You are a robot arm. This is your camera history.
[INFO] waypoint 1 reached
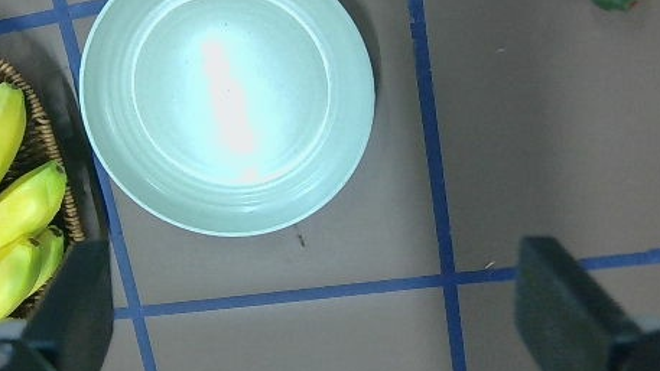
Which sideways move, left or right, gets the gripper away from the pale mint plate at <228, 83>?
Right.
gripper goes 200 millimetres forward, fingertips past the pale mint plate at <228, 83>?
No.
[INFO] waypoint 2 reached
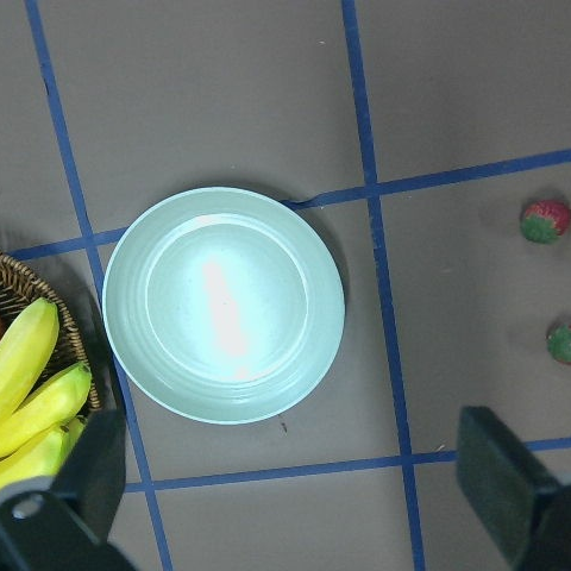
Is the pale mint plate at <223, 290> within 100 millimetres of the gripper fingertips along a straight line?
No.
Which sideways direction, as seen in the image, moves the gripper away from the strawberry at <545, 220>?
Left.
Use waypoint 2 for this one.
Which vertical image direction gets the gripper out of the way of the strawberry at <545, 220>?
Down.
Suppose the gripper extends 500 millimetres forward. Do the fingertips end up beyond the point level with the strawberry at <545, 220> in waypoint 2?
Yes.
